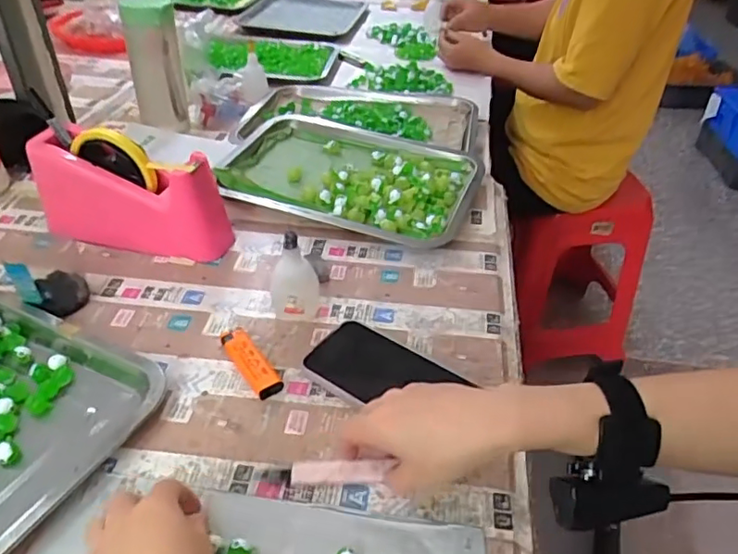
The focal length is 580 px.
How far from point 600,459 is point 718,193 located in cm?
262.2

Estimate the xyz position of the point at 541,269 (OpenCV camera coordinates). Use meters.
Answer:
(0.412, -0.019, 1.372)

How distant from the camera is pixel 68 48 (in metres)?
1.24

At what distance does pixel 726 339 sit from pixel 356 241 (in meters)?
1.57

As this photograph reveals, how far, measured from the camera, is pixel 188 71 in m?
1.07

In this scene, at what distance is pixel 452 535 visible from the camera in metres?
0.40

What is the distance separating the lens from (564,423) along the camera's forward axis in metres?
0.35

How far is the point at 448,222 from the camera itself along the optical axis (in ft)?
2.21

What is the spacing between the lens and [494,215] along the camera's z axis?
28.31 inches

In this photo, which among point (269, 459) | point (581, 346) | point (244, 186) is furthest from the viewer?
point (581, 346)

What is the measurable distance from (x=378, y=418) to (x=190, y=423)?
178mm

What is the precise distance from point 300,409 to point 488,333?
0.20 m

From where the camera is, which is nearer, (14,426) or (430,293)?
(14,426)

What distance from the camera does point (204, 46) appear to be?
1.04 m

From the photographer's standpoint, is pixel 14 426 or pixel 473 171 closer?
pixel 14 426

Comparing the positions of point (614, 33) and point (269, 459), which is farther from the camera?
point (614, 33)

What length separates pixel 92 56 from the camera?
4.006ft

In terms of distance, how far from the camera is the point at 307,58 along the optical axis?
4.005 feet

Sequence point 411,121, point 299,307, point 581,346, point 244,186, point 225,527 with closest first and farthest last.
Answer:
point 225,527 < point 299,307 < point 244,186 < point 411,121 < point 581,346

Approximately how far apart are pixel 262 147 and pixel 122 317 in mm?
332

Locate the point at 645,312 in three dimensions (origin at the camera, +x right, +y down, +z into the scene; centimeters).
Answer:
(86.9, 11.2, 179.0)

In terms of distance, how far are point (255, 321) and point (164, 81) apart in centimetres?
48.7

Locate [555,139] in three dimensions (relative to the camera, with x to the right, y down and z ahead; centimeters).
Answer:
(37.1, -27.4, 114.3)
